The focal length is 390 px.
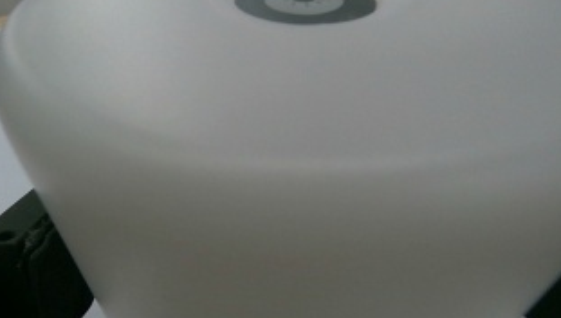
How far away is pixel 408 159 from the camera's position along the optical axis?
0.046 m

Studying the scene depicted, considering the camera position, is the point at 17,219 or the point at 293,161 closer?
the point at 293,161

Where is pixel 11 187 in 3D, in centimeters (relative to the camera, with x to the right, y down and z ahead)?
(-14.1, 1.5, 19.3)

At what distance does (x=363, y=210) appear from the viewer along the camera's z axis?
0.143 feet

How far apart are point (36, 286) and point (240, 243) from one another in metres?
0.046

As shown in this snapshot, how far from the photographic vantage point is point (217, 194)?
0.143 feet

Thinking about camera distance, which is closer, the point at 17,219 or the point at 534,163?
the point at 534,163

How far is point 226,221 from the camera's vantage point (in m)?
0.044

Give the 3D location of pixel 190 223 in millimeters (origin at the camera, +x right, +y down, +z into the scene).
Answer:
(-11, 7, 45)

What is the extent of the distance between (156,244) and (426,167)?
34 mm

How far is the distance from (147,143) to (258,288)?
22mm

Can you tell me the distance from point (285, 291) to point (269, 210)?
0.012 metres

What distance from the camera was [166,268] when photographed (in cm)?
5.0

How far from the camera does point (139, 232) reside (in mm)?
48

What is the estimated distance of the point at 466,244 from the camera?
0.047 m

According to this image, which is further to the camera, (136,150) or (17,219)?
(17,219)

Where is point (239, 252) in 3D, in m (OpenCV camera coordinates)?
(-0.005, 0.011, 0.045)

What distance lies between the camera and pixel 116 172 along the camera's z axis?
4.5cm

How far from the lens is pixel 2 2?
213.8 cm
